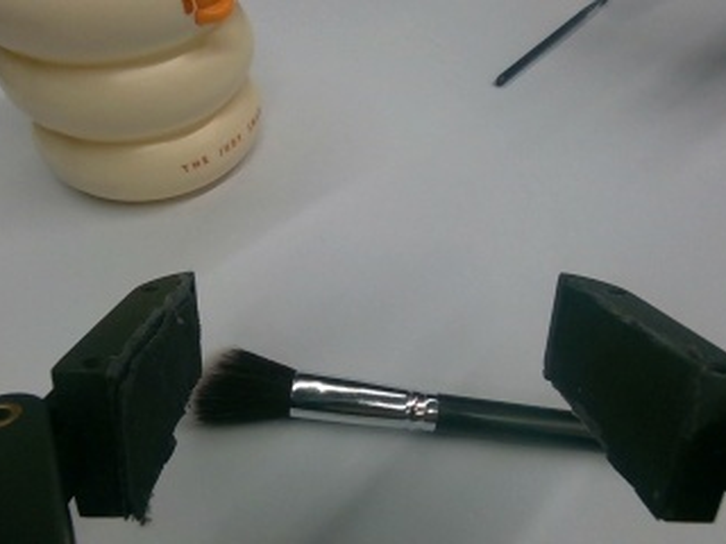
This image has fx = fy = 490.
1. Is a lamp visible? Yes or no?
no
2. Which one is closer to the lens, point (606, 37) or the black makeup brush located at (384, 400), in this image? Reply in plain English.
Point (606, 37) and the black makeup brush located at (384, 400) differ in depth, and the closer of them is the black makeup brush located at (384, 400).
